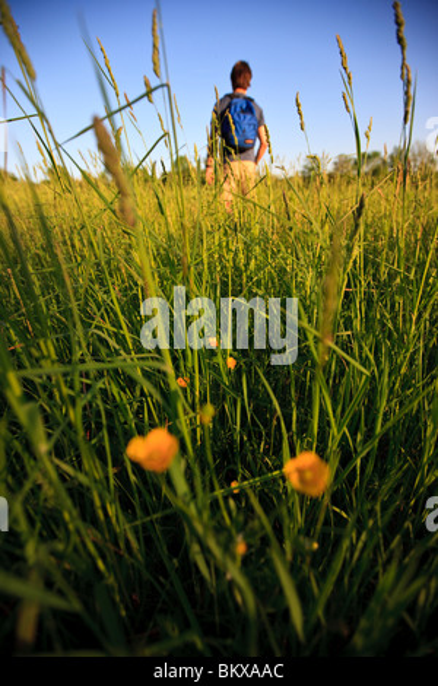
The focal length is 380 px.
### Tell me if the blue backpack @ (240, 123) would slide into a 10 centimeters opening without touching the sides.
No

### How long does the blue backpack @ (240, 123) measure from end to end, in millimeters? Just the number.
396

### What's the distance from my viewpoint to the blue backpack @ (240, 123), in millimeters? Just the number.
2689

